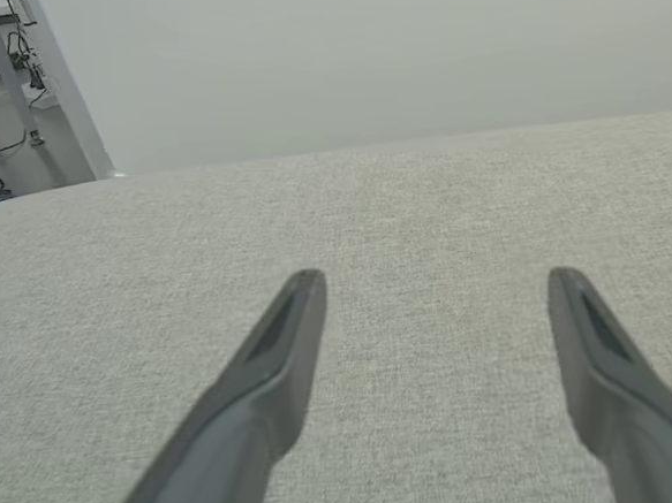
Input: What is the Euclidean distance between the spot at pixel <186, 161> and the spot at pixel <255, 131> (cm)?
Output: Approx. 10.0 centimeters.
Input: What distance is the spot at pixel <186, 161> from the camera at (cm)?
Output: Approx. 71.1 centimeters.
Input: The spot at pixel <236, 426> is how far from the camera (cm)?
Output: Approx. 7.4 centimeters.
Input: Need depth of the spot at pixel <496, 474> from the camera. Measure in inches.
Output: Approx. 7.0 inches.
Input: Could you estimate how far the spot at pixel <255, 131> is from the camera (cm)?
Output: Approx. 67.4 centimeters.
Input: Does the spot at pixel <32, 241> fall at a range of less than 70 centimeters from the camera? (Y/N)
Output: Y.
